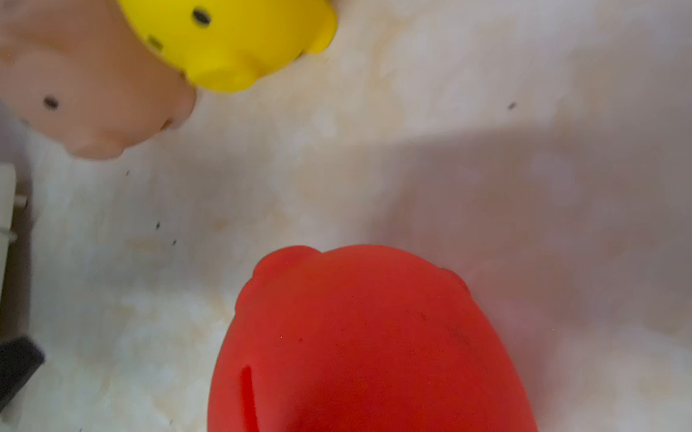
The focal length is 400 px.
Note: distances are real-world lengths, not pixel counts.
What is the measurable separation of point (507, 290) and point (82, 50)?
10.35 inches

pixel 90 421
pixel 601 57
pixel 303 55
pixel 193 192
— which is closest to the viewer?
pixel 601 57

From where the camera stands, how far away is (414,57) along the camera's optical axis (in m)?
0.211

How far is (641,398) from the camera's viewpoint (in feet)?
0.441

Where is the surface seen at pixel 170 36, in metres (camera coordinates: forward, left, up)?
(0.205, 0.081, 0.078)

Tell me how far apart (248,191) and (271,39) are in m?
0.095

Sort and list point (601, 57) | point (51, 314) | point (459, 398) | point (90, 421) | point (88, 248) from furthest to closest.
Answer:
point (51, 314) → point (88, 248) → point (90, 421) → point (601, 57) → point (459, 398)

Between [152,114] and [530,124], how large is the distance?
0.246m

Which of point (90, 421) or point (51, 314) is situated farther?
point (51, 314)

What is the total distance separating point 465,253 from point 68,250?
396 millimetres

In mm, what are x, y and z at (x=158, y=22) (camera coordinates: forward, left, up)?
(201, 85, 82)

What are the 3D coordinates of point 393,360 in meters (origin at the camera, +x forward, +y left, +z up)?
(0.100, -0.012, -0.034)

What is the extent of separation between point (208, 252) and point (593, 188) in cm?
24.0

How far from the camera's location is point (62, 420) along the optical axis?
38.8 centimetres

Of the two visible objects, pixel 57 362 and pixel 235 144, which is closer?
pixel 235 144

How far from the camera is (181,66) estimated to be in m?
0.220

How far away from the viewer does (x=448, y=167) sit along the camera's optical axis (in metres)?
0.192

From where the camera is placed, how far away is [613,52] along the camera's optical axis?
0.511 ft

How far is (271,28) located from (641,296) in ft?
0.644

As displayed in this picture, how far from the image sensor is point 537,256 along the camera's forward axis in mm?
162

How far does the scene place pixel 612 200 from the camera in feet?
0.488

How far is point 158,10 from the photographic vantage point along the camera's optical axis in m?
0.197
